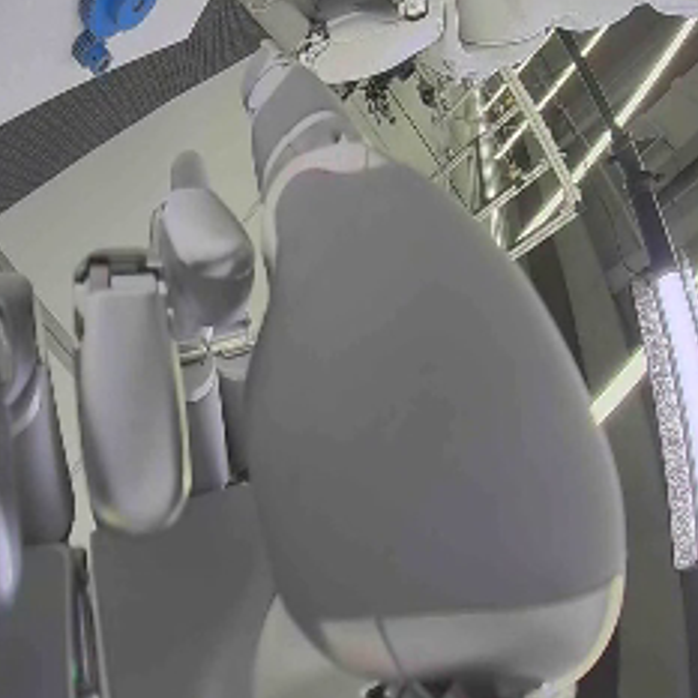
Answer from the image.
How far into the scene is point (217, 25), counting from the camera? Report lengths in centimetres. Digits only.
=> 37.9
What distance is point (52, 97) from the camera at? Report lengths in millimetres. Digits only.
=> 201
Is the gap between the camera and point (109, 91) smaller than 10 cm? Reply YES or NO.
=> NO
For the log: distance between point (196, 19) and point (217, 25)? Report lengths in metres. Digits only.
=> 0.082
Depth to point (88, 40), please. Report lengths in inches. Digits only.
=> 7.1
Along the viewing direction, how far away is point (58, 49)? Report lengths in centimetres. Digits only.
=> 17.1
